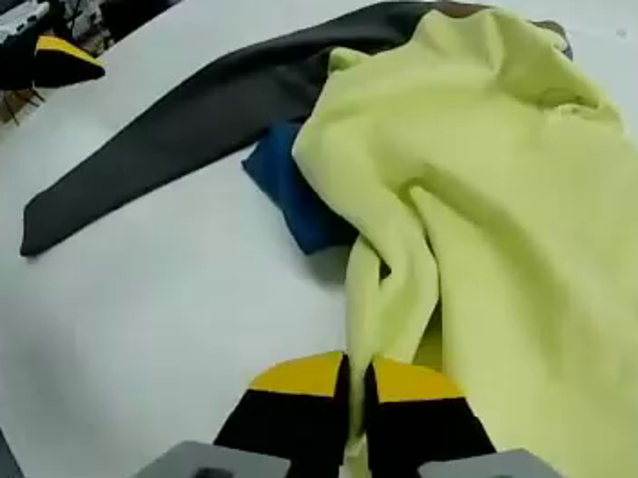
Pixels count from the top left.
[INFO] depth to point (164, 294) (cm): 21.0
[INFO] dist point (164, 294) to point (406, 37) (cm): 29.0
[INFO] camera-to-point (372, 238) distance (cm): 16.2
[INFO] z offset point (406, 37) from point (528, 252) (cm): 14.7
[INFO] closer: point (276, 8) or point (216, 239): point (216, 239)
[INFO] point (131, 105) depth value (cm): 35.9
